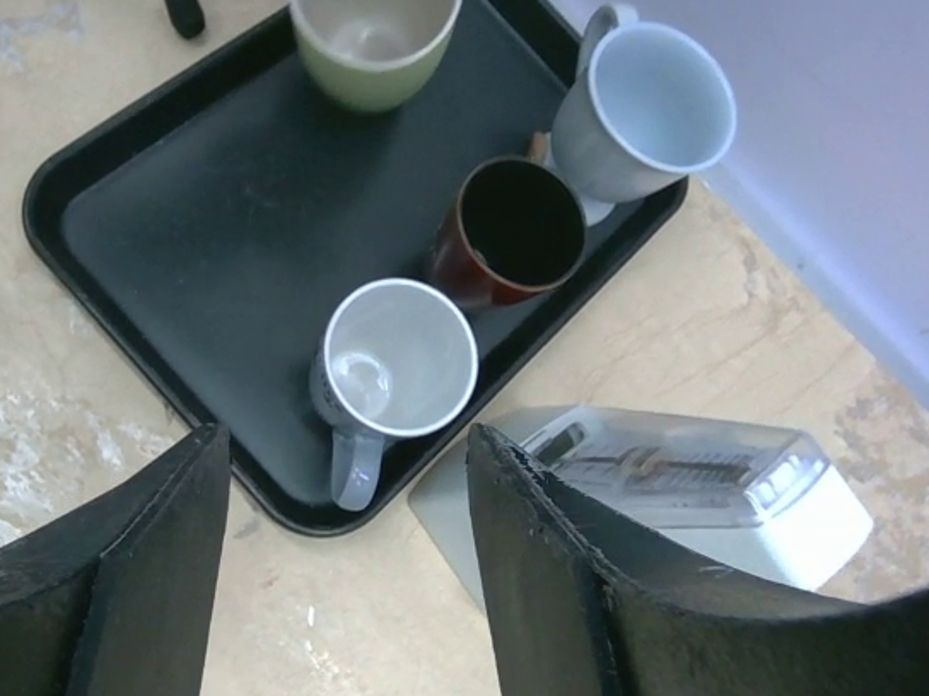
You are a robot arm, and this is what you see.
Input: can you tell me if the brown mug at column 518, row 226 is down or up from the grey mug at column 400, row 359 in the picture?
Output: up
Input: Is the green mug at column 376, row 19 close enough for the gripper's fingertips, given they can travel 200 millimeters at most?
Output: no
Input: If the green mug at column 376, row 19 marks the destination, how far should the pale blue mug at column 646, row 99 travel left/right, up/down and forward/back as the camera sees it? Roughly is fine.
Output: 150 millimeters left; 44 millimeters up; 0 millimeters forward
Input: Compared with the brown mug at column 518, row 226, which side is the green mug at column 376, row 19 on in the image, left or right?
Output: left
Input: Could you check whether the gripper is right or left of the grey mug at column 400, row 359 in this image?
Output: left
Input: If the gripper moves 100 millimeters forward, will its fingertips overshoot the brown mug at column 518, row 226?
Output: no
